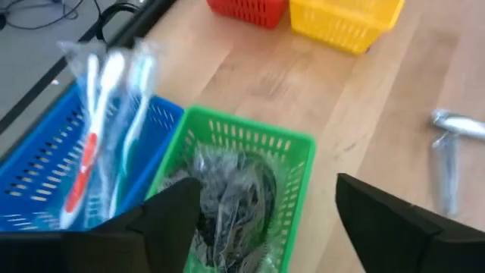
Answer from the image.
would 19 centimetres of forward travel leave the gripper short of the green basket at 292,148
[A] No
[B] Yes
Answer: A
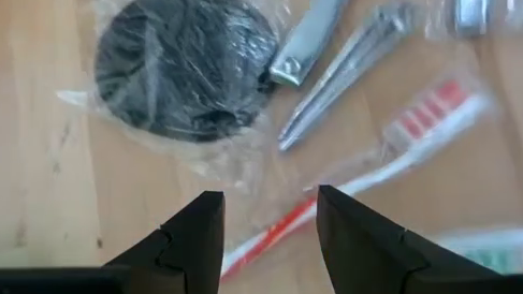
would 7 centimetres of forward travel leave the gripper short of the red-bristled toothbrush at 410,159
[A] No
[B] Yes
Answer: A
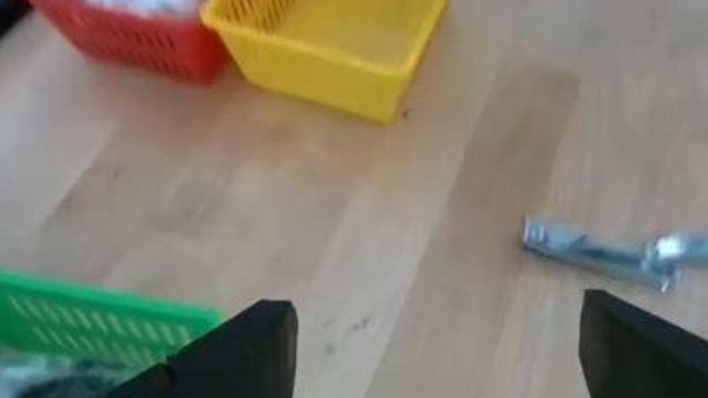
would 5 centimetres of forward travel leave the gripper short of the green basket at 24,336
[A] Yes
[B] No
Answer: A
